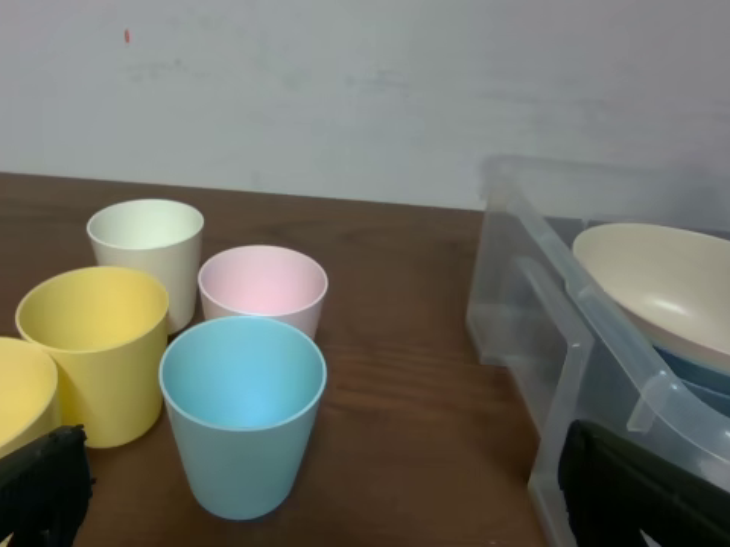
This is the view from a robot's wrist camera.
<question>Which direction word would guide someone correctly about where the pink cup at 259,280 is relative to the yellow cup at 90,313, left or right?</question>
<answer>right</answer>
<question>An arm moving in from the image's right side grabs the first object it reaches horizontally. Which is it, the yellow cup at 90,313 or the pink cup at 259,280?</question>
<answer>the pink cup</answer>
<question>Looking at this photo directly, which side of the picture is the blue cup at 242,366 on, right or left?</question>
<answer>left</answer>
